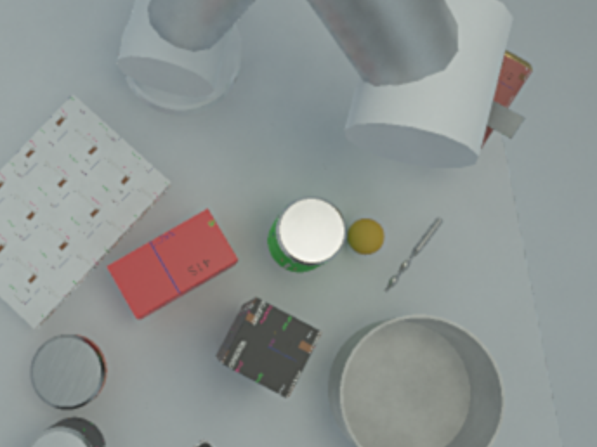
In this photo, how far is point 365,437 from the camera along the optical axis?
0.95 m

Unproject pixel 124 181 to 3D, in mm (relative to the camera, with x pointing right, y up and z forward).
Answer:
(-203, 50, 938)

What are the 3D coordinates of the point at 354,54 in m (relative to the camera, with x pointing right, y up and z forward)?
(0.042, 0.129, 0.643)

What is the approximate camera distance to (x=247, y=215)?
3.201 ft

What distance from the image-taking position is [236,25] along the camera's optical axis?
100.5cm

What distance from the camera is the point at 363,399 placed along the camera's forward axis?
960 mm

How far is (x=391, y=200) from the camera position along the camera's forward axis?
100.0 centimetres

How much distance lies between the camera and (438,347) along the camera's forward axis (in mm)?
979

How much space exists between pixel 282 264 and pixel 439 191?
0.697 ft

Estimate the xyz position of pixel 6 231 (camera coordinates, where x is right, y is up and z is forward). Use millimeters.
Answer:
(-338, -9, 913)

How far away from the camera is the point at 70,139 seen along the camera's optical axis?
3.072ft

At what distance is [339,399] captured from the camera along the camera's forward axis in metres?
0.87

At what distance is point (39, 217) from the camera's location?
0.92 meters
